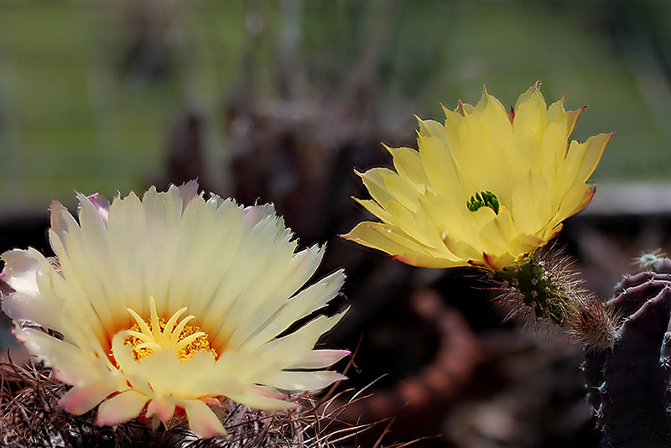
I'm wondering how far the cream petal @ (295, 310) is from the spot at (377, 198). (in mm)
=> Approx. 37 millimeters.
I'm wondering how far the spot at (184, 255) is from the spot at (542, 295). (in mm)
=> Approx. 94 millimeters.
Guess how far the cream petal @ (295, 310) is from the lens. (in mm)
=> Approx. 266 millimeters.
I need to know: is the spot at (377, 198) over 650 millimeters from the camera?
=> No.
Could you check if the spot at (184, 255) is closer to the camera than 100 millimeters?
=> No.
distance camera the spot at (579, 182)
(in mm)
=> Approx. 271 millimeters.
